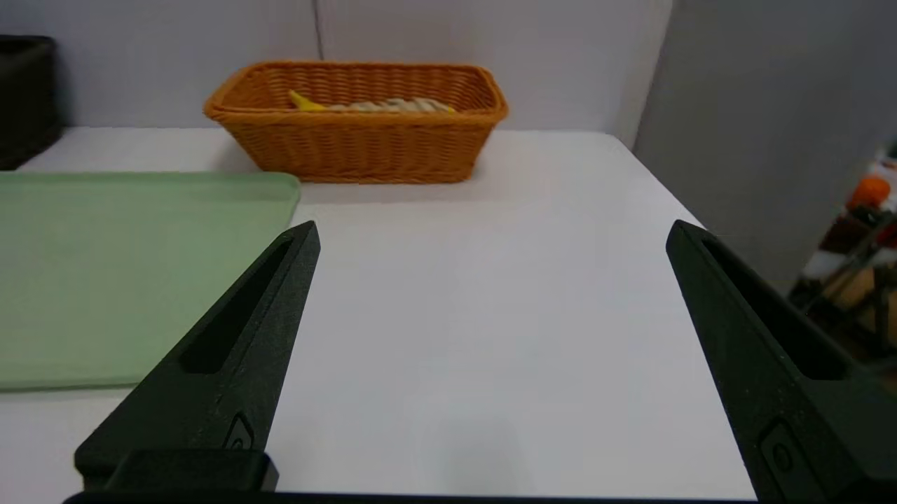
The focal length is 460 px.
I need the length of the orange basket at (328, 145). (in centimetres) Answer: 25.4
Where along the depth axis is the green tray at (129, 246), counting from the camera (centimetres)? Answer: 37.0
